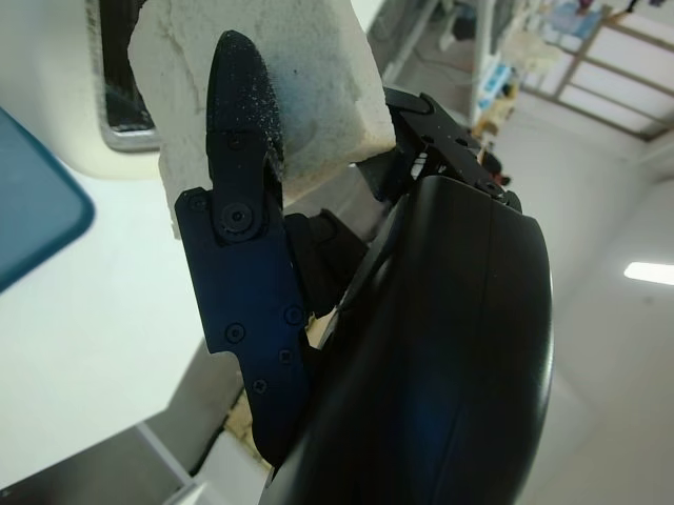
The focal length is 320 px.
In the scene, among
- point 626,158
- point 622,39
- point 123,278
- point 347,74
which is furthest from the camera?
point 626,158

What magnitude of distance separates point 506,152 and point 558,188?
786mm

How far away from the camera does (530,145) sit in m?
4.10

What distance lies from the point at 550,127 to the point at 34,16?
5.16 m

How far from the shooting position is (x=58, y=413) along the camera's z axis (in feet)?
1.58

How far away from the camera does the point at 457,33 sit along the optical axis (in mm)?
2408

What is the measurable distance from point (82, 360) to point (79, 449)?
251mm

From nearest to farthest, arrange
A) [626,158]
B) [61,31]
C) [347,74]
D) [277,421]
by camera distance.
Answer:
[277,421]
[347,74]
[61,31]
[626,158]

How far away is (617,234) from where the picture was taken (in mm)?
3685

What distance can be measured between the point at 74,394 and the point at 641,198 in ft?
17.23

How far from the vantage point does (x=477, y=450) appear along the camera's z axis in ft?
0.18

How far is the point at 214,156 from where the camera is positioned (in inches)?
3.06

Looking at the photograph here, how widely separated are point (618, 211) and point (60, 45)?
5.08 metres

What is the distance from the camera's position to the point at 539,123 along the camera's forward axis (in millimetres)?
4095

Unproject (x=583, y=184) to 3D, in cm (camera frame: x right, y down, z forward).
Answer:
(317.5, -76.5, 385.1)

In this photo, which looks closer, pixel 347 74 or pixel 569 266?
pixel 347 74

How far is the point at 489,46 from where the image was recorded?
1164 mm

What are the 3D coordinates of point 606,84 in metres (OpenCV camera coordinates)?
(3.021, -1.748, 3.322)

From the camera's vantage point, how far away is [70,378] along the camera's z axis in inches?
18.28

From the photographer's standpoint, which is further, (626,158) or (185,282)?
(626,158)

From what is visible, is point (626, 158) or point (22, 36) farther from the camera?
point (626, 158)

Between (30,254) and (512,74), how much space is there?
1964 mm

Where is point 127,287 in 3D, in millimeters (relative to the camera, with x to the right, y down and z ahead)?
(-288, 60, 460)
